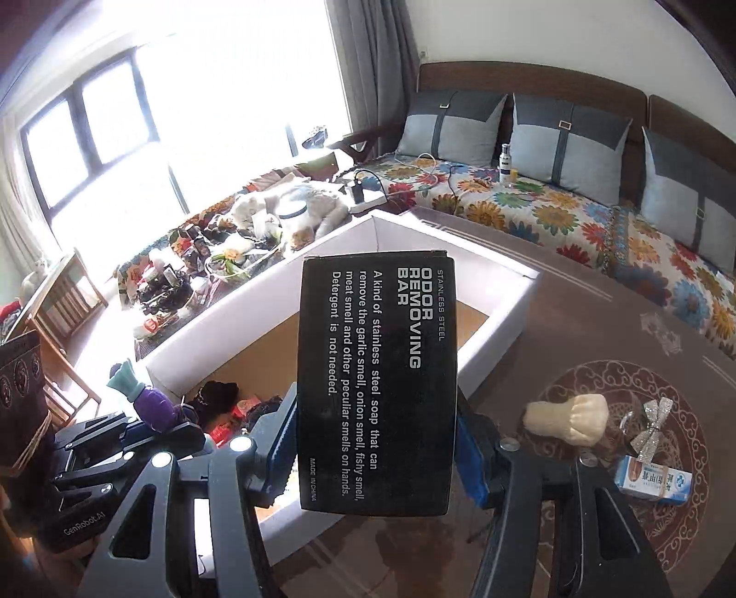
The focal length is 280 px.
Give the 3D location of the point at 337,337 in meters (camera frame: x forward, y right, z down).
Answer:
(0.110, -0.014, 0.009)

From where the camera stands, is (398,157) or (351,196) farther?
(398,157)

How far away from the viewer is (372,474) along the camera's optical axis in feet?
0.320

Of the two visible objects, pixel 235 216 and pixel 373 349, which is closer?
pixel 373 349

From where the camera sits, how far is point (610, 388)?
27.5cm

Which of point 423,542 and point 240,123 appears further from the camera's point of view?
point 240,123

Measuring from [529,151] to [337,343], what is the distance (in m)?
1.275

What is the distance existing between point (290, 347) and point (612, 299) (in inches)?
22.53

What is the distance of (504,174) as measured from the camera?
35.46 inches

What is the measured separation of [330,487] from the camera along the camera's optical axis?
96 millimetres

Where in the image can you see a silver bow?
[651,423]

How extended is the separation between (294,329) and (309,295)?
0.347 meters

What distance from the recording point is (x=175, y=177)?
6.746ft

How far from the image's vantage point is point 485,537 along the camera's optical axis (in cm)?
20.1

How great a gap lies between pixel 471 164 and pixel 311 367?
1.368 meters

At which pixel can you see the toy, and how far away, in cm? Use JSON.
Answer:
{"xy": [152, 405], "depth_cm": 12.0}

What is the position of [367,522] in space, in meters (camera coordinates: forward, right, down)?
(0.234, -0.006, 0.211)

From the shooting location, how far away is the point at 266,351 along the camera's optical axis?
42.1cm

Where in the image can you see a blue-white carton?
[653,481]

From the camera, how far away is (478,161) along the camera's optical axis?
1.132 meters
